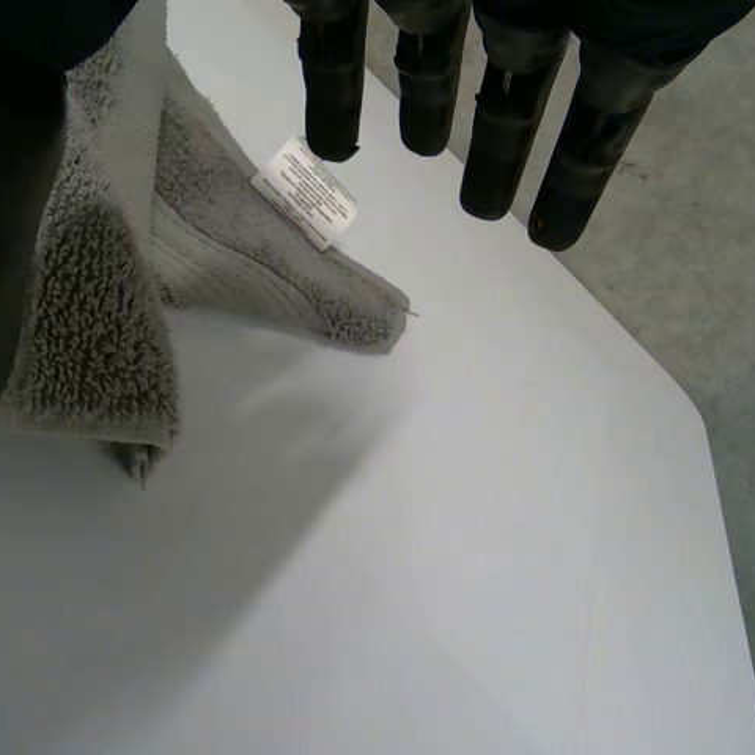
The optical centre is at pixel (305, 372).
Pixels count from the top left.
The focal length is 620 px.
**Question:** so where's the white label relative to the camera? x, y, z please, in cm, axes x right, y down, z forward.
**Answer:** (0.1, -8.3, 28.6)

